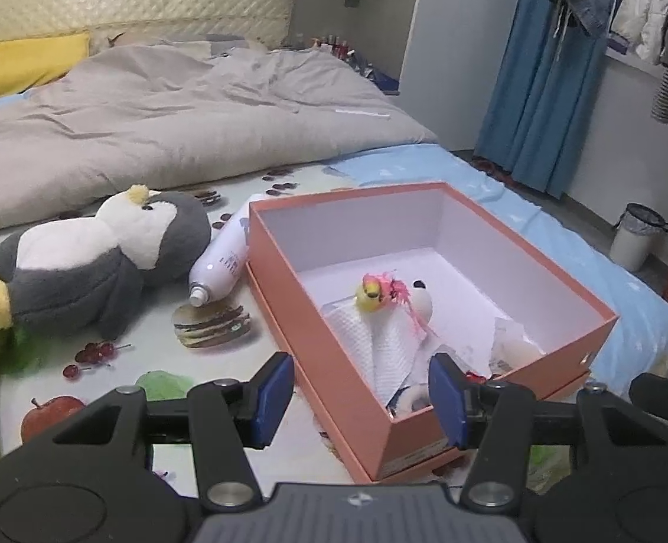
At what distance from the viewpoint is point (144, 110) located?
879 mm

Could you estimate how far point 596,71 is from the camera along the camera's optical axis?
1832 millimetres

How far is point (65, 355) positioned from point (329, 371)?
315mm

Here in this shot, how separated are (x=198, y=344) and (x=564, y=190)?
237.7 cm

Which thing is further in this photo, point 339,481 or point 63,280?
point 63,280

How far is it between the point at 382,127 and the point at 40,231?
84.6 centimetres

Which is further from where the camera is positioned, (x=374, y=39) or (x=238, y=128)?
(x=374, y=39)

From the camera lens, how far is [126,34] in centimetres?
156.4

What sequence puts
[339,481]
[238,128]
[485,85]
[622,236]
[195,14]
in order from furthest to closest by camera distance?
[485,85], [622,236], [195,14], [238,128], [339,481]

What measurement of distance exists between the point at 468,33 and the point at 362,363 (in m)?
2.17

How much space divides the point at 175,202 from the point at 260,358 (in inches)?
8.92

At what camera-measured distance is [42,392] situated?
391 millimetres

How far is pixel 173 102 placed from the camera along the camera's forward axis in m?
0.93

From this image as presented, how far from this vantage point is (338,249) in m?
0.63

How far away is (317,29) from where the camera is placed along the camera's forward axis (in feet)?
6.67

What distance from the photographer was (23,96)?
3.683ft

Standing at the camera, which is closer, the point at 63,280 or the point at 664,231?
the point at 63,280

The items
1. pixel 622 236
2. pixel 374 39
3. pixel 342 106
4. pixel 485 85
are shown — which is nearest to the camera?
pixel 342 106

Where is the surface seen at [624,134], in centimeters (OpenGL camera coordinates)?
(152.4, 72.1, -188.5)

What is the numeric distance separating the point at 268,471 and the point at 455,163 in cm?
88.0

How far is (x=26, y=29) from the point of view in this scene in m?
1.31

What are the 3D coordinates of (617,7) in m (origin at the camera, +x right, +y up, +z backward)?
(1.095, 1.036, -1.234)

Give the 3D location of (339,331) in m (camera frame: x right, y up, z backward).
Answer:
(0.004, -0.053, -0.392)
